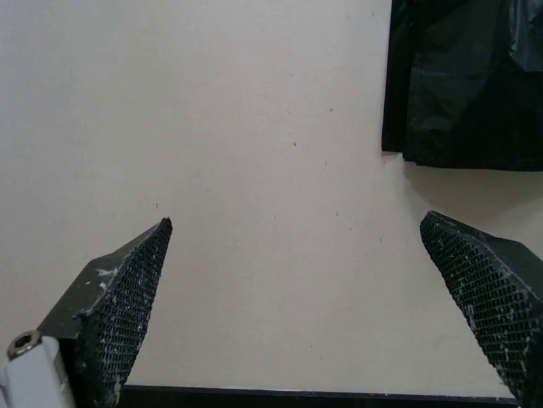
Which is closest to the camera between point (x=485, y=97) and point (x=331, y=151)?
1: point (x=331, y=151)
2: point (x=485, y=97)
2
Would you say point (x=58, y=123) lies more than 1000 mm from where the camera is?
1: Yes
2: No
2
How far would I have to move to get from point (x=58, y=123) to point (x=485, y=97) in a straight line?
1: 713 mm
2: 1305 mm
1
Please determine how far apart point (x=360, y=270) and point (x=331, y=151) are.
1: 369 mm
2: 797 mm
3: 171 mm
3
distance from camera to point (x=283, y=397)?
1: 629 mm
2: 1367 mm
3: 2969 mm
1
